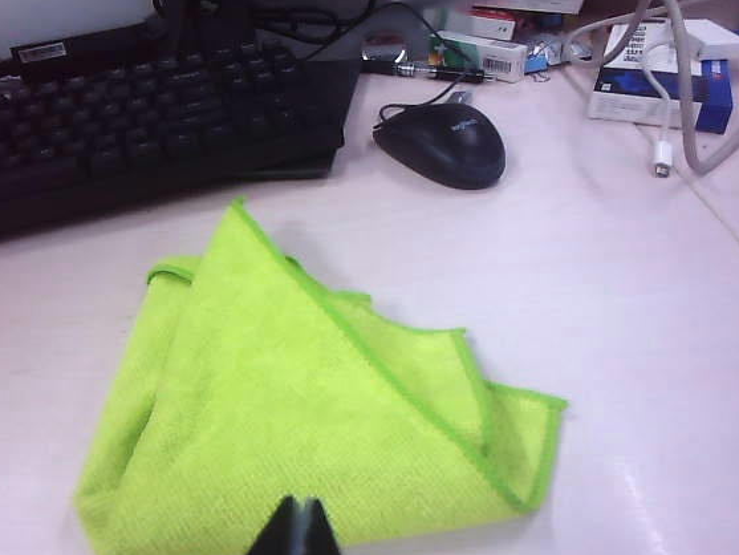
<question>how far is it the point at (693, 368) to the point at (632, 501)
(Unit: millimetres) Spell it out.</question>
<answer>Seventy-nine millimetres.</answer>
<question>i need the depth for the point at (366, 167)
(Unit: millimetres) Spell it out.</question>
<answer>Four hundred thirty-one millimetres.</answer>
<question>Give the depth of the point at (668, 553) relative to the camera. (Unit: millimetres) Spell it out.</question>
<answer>Two hundred eight millimetres.</answer>
